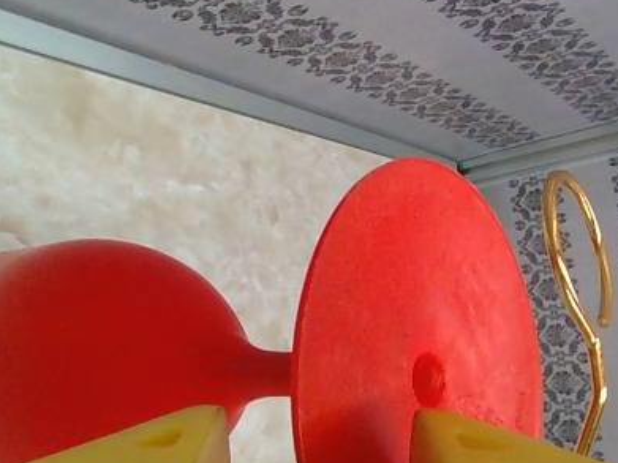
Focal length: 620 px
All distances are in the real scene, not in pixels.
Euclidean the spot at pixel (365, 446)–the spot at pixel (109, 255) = 9.0 cm
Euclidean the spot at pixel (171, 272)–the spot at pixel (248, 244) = 35.3 cm
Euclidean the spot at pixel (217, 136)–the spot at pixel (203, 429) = 43.2 cm
